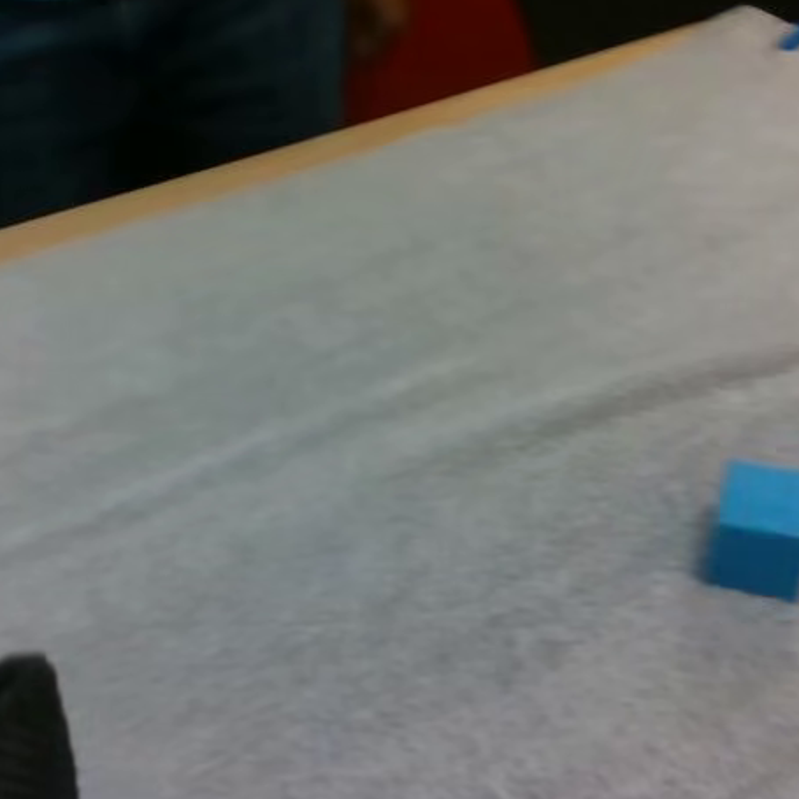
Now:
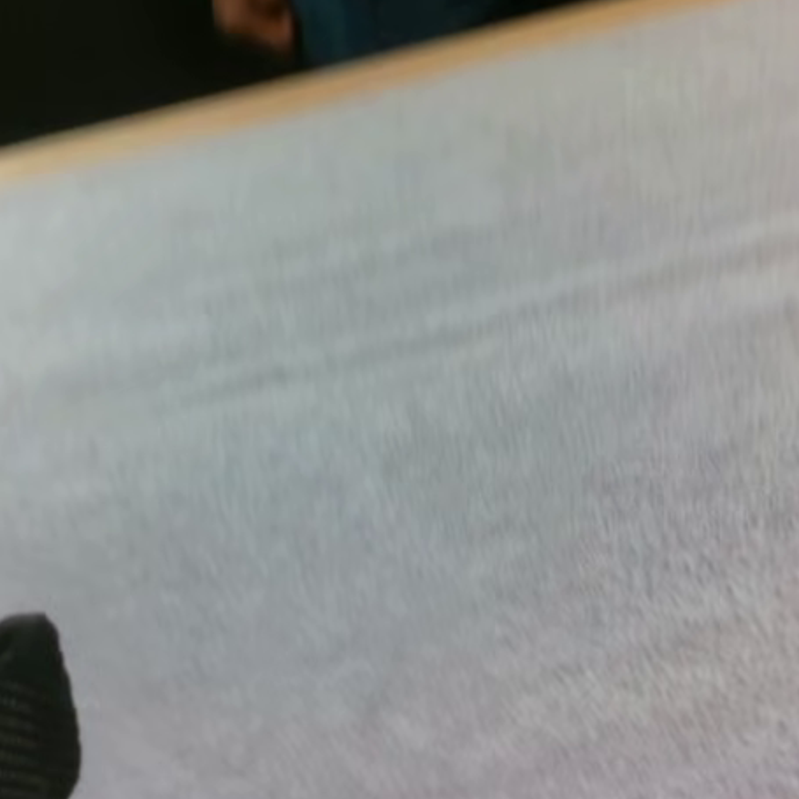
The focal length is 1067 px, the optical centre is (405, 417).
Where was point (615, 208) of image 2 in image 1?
[278, 368]
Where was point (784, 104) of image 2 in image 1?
[418, 258]
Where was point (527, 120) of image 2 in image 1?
[189, 285]
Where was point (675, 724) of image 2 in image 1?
out of view
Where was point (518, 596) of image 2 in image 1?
[211, 783]
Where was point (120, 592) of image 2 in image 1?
out of view
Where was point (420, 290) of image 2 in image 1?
[94, 470]
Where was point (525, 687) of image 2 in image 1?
out of view
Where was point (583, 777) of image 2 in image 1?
out of view
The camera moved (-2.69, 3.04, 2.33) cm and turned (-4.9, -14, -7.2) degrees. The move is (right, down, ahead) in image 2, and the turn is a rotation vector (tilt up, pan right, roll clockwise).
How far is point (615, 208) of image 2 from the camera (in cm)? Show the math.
In image 1: (278, 368)
Lens distortion: small
Without the rotation = (278, 368) rotated by (4.9, 14, 7.2) degrees = (553, 276)
Shift in y = 276 - 208 = 68 px
Pixels from centre = 276 - 417 = -141 px
Depth = (focal length · move down - pixels from centre · move ahead) / shift = (1067 · 3.04 - (-141) · 2.33) / 68 = (3243.68 - (-328.53)) / 68 = 3572.21 / 68 = 52.5 cm
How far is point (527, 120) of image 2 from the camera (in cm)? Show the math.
In image 1: (189, 285)
Lens distortion: small
Without the rotation = (189, 285) rotated by (4.9, 14, 7.2) degrees = (475, 184)
Shift in y = 184 - 120 = 64 px
Pixels from centre = 184 - 417 = -233 px
Depth = (focal length · move down - pixels from centre · move ahead) / shift = (1067 · 3.04 - (-233) · 2.33) / 64 = (3243.68 - (-542.89)) / 64 = 3786.57 / 64 = 59.2 cm
